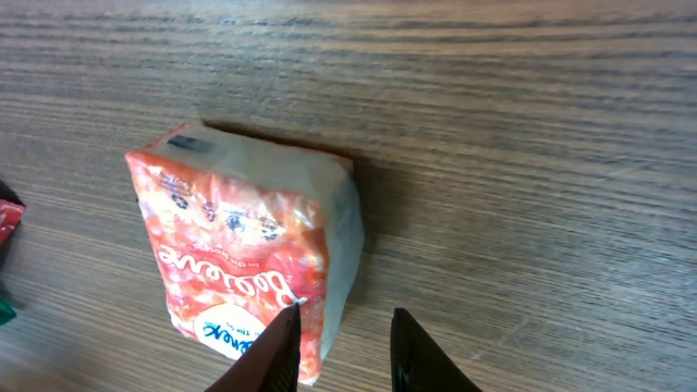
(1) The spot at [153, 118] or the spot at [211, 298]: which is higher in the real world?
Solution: It's the spot at [211, 298].
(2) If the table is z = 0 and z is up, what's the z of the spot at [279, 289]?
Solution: Its height is 2.6cm.
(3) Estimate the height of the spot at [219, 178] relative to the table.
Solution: Its height is 2.1cm.
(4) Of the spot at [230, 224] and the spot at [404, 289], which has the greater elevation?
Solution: The spot at [230, 224] is higher.
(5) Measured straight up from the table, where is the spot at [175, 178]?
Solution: Its height is 2.3cm.
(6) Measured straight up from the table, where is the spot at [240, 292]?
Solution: Its height is 2.5cm.
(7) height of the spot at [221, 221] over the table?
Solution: Its height is 2.4cm.
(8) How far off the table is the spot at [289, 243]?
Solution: Its height is 2.5cm.
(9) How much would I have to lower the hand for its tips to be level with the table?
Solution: The tips are 2.3cm up.
